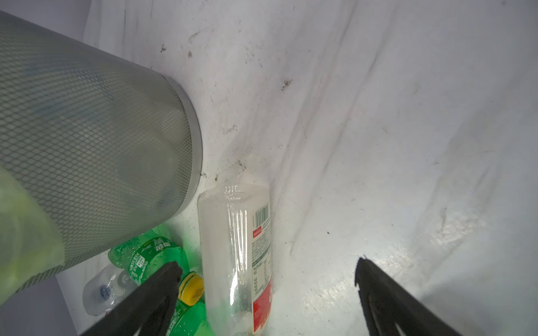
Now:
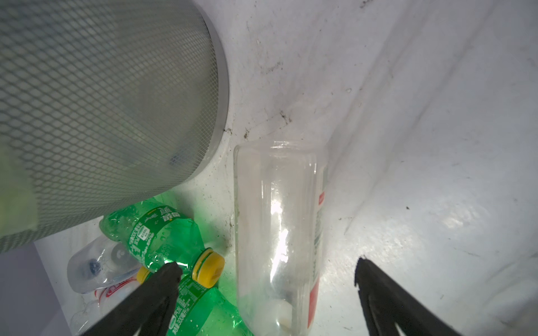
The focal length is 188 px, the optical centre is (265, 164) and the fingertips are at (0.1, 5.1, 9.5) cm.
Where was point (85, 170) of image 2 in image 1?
[94, 219]
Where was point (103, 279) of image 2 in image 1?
[111, 302]
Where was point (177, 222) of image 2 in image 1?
[168, 251]
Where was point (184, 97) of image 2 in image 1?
[164, 158]
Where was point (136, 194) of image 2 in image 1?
[136, 230]
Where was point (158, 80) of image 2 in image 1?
[143, 152]
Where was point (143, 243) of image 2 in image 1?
[139, 270]
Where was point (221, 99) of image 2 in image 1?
[195, 153]
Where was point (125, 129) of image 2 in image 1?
[119, 189]
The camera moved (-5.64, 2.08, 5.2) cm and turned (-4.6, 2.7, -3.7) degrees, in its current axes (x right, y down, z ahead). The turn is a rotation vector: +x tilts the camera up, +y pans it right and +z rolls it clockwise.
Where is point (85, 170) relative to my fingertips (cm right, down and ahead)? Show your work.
Match in image 1: (94, 219)
Lens distortion: small, but non-square pixels can throw off triangulation
Estimated depth ≈ 10.3 cm
Right of the camera = (x − centre x) × depth ÷ focal length = (85 − 265) × 10.3 ÷ 188 = -9.9 cm
Down from the camera = (y − centre y) × depth ÷ focal length = (170 − 164) × 10.3 ÷ 188 = 0.3 cm
Offset = (right, down, depth) − fingertips = (-9.9, 0.3, 10.3) − (0.1, 5.1, 9.5) = (-10.0, -4.8, 0.8) cm
Between the fingers? no
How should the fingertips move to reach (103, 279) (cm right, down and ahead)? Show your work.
Match in image 1: (111, 302)
Lens distortion: small
Corrected for the turn = (111, 302) rotated by (4.6, -2.7, 3.7) degrees = (96, 275)
Parallax in x = 96 − 103 = -7 px, too small to triangulate
Estimated depth ≈ 24.1 cm
Right of the camera ≈ -20.8 cm
Down from the camera ≈ 13.9 cm
Offset = (right, down, depth) − fingertips = (-20.8, 13.9, 24.1) − (0.1, 5.1, 9.5) = (-20.9, 8.8, 14.6) cm
Between the fingers? no
